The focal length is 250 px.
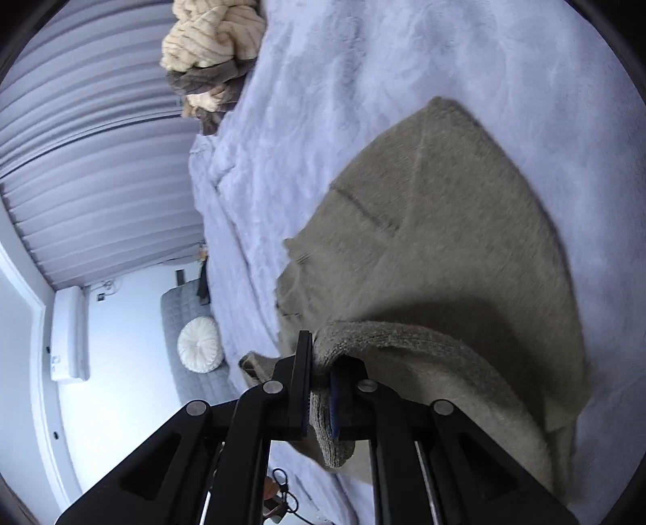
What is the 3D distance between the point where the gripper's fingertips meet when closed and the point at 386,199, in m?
0.089

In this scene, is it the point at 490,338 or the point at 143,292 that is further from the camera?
the point at 143,292

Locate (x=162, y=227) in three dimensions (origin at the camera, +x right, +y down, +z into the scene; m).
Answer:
(-1.255, -0.394, 1.712)

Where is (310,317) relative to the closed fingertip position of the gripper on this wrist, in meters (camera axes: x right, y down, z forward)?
(-0.008, 0.010, 0.153)

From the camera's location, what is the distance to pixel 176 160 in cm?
132.9

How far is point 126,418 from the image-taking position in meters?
1.196

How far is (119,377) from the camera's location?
136.0 cm

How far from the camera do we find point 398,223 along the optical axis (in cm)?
13.1

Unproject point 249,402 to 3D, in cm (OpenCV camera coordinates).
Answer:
(-2.2, 4.1, 7.2)

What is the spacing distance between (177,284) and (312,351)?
224.3 centimetres

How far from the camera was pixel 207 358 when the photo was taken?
52.94 inches

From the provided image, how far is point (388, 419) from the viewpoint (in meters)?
0.063

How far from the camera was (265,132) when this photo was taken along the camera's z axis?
0.734 feet

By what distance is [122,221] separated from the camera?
1.438 meters

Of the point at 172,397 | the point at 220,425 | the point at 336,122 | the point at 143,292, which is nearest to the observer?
the point at 220,425

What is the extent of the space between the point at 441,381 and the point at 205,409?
0.114 m

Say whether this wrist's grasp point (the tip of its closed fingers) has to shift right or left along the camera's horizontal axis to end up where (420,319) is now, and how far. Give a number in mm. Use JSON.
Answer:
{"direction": "right", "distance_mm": 58}

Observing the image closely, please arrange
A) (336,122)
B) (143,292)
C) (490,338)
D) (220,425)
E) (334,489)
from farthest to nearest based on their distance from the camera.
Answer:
1. (143,292)
2. (334,489)
3. (336,122)
4. (490,338)
5. (220,425)

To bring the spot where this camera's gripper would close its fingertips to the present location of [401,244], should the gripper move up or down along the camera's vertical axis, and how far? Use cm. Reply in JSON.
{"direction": "up", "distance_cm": 5.4}

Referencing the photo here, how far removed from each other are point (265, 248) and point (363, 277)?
0.199m

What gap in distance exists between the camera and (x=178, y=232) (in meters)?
1.846

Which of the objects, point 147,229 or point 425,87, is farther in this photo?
point 147,229

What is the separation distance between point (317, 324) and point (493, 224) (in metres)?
0.216

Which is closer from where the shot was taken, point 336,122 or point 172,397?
point 336,122

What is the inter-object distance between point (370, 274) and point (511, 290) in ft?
0.317

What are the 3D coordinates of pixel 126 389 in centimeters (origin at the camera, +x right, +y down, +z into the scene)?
(-144.8, 85.9, 132.6)

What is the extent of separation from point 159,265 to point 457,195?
249.4cm
